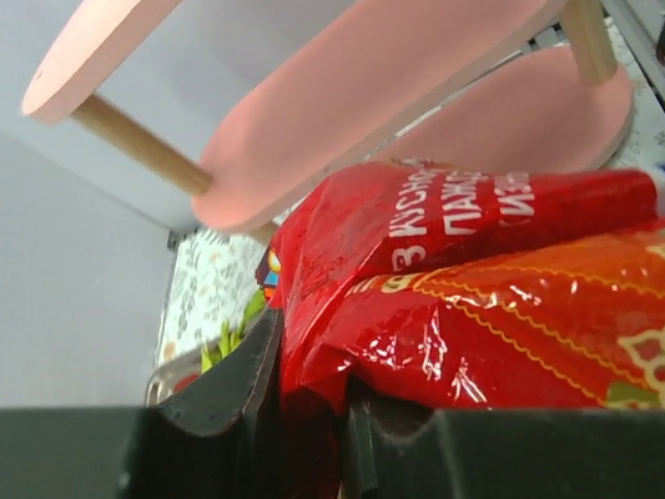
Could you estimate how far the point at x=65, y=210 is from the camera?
Roughly 74.2 cm.
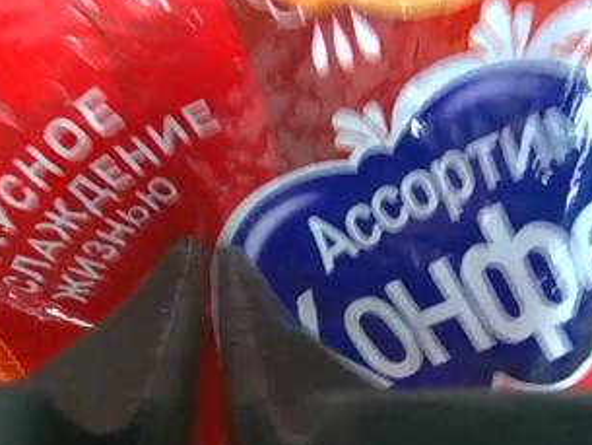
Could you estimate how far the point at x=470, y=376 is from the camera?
Roughly 13.6 cm.
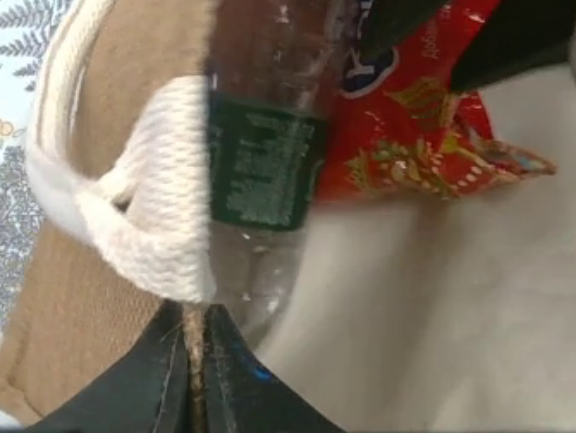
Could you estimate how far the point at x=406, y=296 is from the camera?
Roughly 37.7 cm.
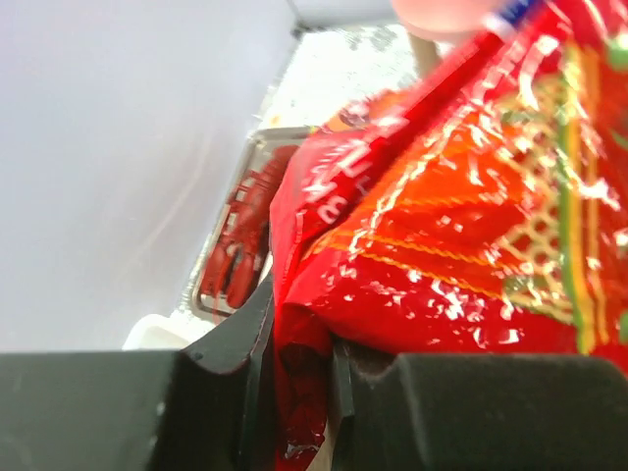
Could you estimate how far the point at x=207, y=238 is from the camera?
Roughly 68.6 cm.
